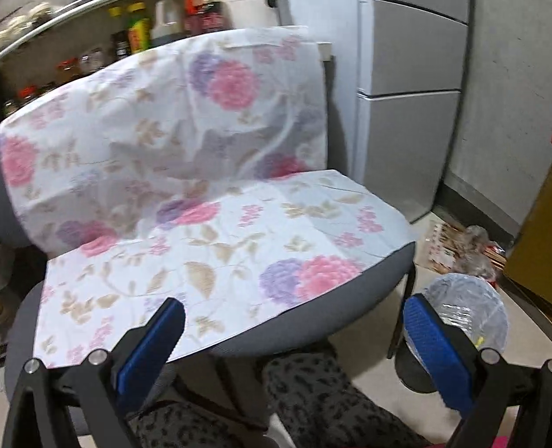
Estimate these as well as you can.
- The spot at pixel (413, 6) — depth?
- 0.467 m or so.
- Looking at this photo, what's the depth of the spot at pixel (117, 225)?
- Roughly 0.520 m.
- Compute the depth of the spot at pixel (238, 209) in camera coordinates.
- Close to 0.562 m.
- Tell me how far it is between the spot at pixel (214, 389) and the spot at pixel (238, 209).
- roughly 0.359 m
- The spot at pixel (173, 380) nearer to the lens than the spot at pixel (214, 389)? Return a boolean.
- True
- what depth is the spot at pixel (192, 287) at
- It's 0.401 m away.
